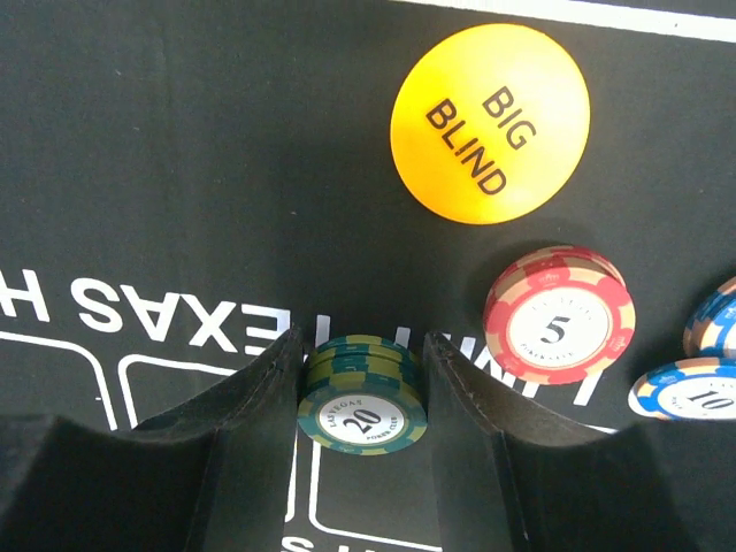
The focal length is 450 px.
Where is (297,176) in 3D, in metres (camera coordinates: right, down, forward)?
(-0.020, -0.030, 0.128)

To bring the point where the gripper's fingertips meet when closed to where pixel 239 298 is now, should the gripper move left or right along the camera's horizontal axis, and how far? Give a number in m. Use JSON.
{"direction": "left", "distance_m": 0.042}

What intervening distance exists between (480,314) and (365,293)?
3.7 centimetres

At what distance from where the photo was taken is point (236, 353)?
0.163 meters

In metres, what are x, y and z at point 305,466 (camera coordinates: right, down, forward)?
(-0.027, 0.079, 0.191)

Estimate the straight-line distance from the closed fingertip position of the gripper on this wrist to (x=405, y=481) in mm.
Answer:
78

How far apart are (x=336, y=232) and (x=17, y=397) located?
0.534 ft

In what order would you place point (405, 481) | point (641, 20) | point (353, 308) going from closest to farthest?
point (641, 20) < point (353, 308) < point (405, 481)

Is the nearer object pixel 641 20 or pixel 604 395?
pixel 641 20

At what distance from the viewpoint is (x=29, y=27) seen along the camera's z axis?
0.116 metres

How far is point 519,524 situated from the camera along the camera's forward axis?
0.063m

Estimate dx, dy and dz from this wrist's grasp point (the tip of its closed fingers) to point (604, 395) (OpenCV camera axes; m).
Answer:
(0.083, 0.020, 0.005)

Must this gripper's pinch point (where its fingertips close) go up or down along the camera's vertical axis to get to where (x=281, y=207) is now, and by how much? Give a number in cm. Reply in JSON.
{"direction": "up", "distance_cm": 4.1}

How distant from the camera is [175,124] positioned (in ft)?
0.409

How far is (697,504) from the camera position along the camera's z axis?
0.032m

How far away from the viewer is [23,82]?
0.404 feet

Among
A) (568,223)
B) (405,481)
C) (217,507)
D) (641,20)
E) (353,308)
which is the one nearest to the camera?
(217,507)

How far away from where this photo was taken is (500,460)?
6.6cm

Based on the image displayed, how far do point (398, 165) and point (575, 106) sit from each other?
1.78 inches

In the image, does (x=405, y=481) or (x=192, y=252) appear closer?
(x=192, y=252)

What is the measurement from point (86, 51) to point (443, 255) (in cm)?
11.2

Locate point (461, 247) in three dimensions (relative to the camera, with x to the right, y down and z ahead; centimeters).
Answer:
(2.7, -1.0, 13.3)

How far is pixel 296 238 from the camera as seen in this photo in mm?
138

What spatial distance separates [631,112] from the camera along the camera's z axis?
0.360 feet

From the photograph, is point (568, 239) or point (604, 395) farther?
point (604, 395)

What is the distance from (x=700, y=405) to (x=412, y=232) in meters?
0.106
